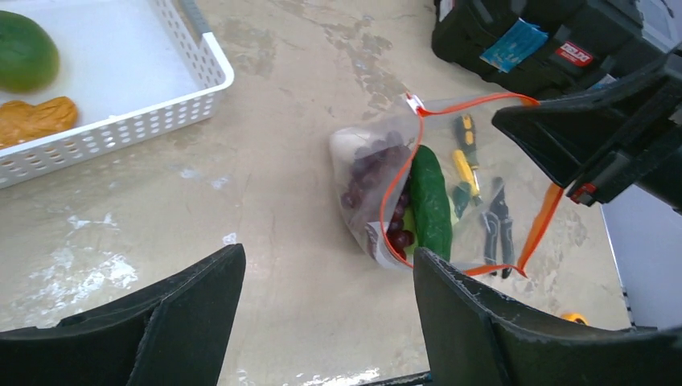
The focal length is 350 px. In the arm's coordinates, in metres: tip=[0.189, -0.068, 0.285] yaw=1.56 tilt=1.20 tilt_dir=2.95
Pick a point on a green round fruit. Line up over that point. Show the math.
Green round fruit: at (29, 54)
Spot straight below the gripper: (234, 288)
Error right in the image ≈ -0.213 m
Error up in the image ≈ 0.199 m
Image right, in the arm's axes = (cos(yaw), sin(yaw)) = (cos(1.56), sin(1.56)) = (0.011, 1.000)
Image up, in the arm's axes = (-sin(yaw), cos(yaw)) = (-1.000, 0.011)
Move = error right * image right + error up * image up = -0.213 * (0.011, 1.000) + 0.199 * (-1.000, 0.011) = (-0.201, -0.211) m
Target = tip + move = (0.189, -0.068) + (-0.201, -0.211) = (-0.012, -0.279) m
Length of the move = sqrt((-0.201)^2 + (-0.211)^2) = 0.291 m
Lined up before moving (within 0.02 m)? 0.291 >= 0.02, so no
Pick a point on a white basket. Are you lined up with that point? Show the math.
White basket: at (145, 80)
Spot straight below the gripper: (234, 288)
Error right in the image ≈ -0.126 m
Error up in the image ≈ 0.231 m
Image right, in the arm's axes = (cos(yaw), sin(yaw)) = (cos(1.56), sin(1.56)) = (0.011, 1.000)
Image up, in the arm's axes = (-sin(yaw), cos(yaw)) = (-1.000, 0.011)
Move = error right * image right + error up * image up = -0.126 * (0.011, 1.000) + 0.231 * (-1.000, 0.011) = (-0.232, -0.123) m
Target = tip + move = (0.189, -0.068) + (-0.232, -0.123) = (-0.043, -0.191) m
Length of the move = sqrt((-0.232)^2 + (-0.123)^2) = 0.263 m
Lined up (within 0.02 m)? 0.263 >= 0.02, so no
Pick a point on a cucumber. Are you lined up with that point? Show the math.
Cucumber: at (429, 199)
Spot straight below the gripper: (234, 288)
Error right in the image ≈ 0.180 m
Error up in the image ≈ 0.093 m
Image right, in the arm's axes = (cos(yaw), sin(yaw)) = (cos(1.56), sin(1.56)) = (0.011, 1.000)
Image up, in the arm's axes = (-sin(yaw), cos(yaw)) = (-1.000, 0.011)
Move = error right * image right + error up * image up = 0.180 * (0.011, 1.000) + 0.093 * (-1.000, 0.011) = (-0.091, 0.181) m
Target = tip + move = (0.189, -0.068) + (-0.091, 0.181) = (0.098, 0.113) m
Length of the move = sqrt((-0.091)^2 + 0.181^2) = 0.203 m
Lined up (within 0.02 m)? 0.203 >= 0.02, so no
